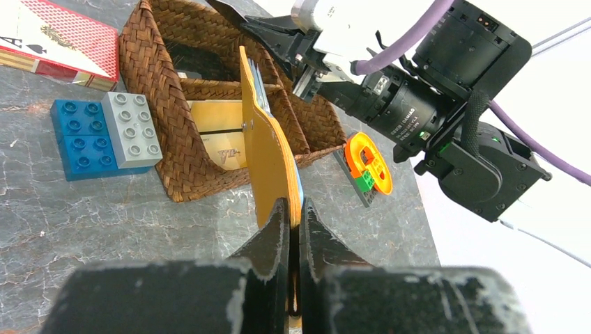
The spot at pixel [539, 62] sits 77.1 cm from the camera.
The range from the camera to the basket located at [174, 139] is 27.3 cm.
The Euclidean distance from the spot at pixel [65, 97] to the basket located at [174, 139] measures 9.9 cm.
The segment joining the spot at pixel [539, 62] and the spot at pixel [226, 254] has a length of 90.5 cm.
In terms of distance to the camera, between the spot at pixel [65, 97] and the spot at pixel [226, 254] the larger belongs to the spot at pixel [226, 254].
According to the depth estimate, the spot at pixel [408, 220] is 72.4 cm from the camera.
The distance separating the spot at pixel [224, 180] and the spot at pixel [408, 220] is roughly 56.2 cm.
